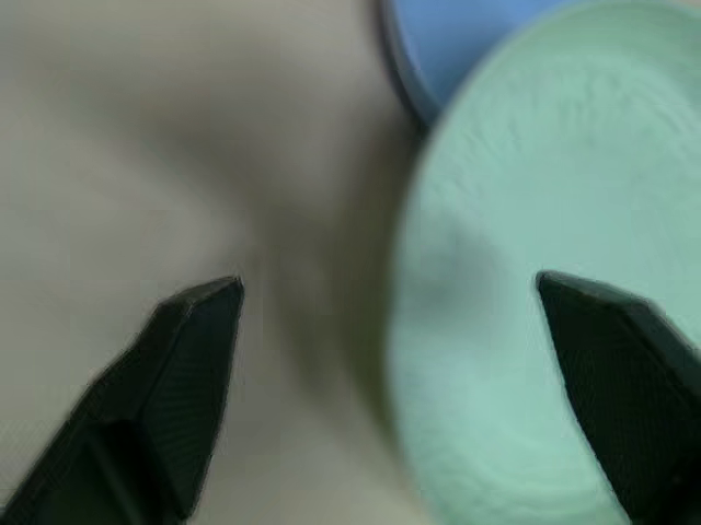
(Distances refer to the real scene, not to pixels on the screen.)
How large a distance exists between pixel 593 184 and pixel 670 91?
0.148ft

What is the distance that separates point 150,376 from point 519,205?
13.0cm

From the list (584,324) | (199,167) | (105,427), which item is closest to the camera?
(105,427)

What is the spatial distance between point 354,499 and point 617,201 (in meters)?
0.148

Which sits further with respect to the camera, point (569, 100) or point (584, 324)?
point (569, 100)

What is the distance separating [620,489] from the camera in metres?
0.073

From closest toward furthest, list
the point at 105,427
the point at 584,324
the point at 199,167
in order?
the point at 105,427
the point at 584,324
the point at 199,167

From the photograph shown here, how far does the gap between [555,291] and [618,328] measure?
0.023 meters

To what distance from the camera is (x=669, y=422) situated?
6.1 cm

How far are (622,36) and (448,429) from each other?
5.66 inches

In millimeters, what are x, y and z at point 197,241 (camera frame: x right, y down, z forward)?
(-42, -6, 124)

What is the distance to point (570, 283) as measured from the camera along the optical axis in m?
0.091

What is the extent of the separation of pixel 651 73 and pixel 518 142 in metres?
0.061

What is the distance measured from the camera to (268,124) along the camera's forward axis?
13.8 cm

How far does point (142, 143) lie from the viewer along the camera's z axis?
12.2 cm

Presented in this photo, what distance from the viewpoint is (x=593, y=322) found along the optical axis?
0.259ft

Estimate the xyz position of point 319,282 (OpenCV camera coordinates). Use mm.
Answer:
(-8, 6, 137)

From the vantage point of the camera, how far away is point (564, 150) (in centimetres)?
15.7

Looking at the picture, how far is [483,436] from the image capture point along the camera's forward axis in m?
0.143

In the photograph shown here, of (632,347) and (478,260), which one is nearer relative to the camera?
(632,347)

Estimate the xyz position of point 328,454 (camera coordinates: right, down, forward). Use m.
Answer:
(-0.005, 0.060, 0.134)

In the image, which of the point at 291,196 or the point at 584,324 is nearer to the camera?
the point at 584,324

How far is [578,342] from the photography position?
0.277ft
